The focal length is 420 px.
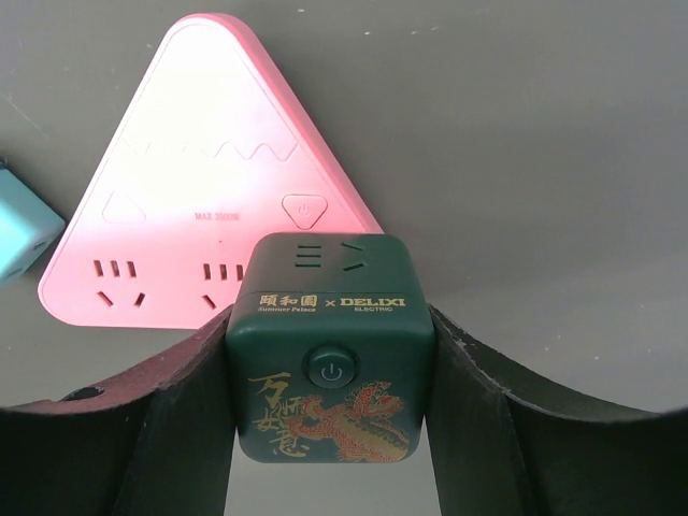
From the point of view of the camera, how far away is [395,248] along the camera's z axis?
13.8cm

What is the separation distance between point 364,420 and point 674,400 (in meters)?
0.206

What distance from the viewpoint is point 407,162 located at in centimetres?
18.3

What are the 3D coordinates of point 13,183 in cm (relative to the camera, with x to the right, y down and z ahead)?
(-13.7, -3.2, 17.2)

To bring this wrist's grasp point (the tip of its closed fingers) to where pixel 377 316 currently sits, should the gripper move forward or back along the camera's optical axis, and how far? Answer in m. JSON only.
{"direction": "back", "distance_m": 0.038}

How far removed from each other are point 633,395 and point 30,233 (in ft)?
0.981

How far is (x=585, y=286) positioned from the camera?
20.4 cm

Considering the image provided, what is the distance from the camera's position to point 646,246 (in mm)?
198

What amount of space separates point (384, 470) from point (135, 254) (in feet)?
0.581

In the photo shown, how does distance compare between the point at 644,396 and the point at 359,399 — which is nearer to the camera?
the point at 359,399

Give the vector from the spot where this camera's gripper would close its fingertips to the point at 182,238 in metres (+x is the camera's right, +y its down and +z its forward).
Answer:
(-0.054, -0.028, 0.000)

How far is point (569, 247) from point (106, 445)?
0.653 ft

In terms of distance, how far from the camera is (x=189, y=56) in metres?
0.125

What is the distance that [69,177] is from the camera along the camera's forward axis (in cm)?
18.1

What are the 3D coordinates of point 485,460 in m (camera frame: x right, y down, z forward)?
(0.028, 0.040, 0.083)

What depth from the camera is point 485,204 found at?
0.623ft

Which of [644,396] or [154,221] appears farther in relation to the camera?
[644,396]

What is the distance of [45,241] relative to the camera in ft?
0.584

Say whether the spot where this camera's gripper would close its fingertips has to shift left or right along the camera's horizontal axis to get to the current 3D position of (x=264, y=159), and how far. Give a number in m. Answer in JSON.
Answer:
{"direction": "left", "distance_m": 0.023}

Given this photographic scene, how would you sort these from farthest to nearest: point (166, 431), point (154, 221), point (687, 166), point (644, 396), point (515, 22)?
point (644, 396)
point (687, 166)
point (515, 22)
point (154, 221)
point (166, 431)

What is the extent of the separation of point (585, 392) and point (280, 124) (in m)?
0.208

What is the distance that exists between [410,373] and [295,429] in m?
0.037

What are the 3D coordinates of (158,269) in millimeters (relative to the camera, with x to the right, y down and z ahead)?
(-68, 3, 154)

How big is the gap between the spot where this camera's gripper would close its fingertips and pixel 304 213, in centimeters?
3.9

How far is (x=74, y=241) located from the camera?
0.150m

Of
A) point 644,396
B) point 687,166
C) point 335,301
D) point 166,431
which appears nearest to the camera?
point 166,431

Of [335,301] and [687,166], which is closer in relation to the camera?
[335,301]
